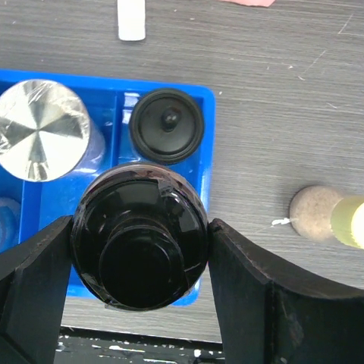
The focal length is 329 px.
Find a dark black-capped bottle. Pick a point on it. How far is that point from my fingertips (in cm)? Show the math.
Where the fingertips would meet: pixel (138, 226), depth ≈ 14.9 cm
Dark black-capped bottle: pixel (140, 228), depth ≈ 10.7 cm
Forward = object depth - fingertip depth = 10.7 - 14.9 = -4.2 cm
Right of the fingertips ≈ 0.1 cm
Down from the fingertips ≈ -0.4 cm
Straight-line distance = √(forward² + right² + down²) = √((-4.2)² + 0.1² + (-0.4)²) = 4.2 cm
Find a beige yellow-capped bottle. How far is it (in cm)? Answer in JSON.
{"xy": [352, 222], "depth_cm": 27.6}
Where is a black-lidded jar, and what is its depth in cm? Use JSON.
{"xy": [166, 126], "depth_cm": 25.6}
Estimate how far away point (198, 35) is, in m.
0.376
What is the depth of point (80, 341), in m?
0.383
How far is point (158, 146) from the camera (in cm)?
26.3
